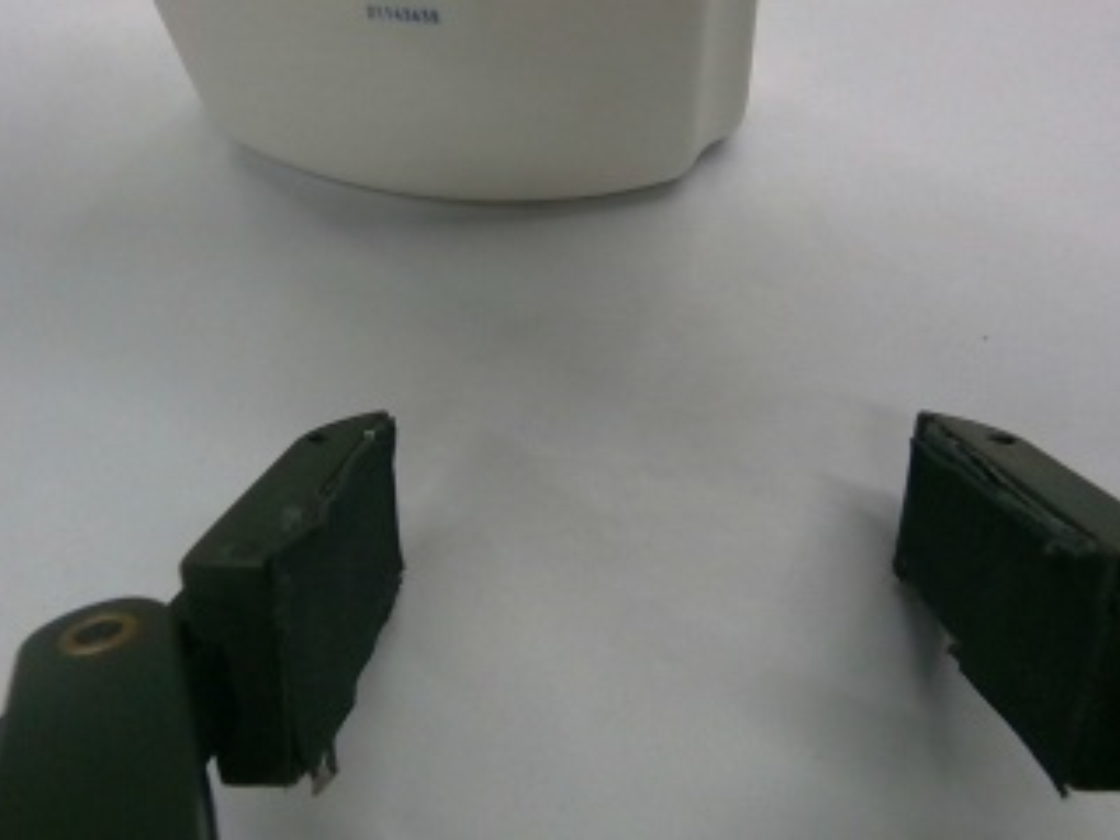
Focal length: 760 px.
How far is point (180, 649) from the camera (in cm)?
5.9
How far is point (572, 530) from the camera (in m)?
0.108
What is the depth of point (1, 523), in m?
0.109
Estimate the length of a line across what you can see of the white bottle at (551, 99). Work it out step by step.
True size: about 9.3 cm
Endpoints: (204, 99), (743, 99)
Size in the image = 743 - 204 = 539 px
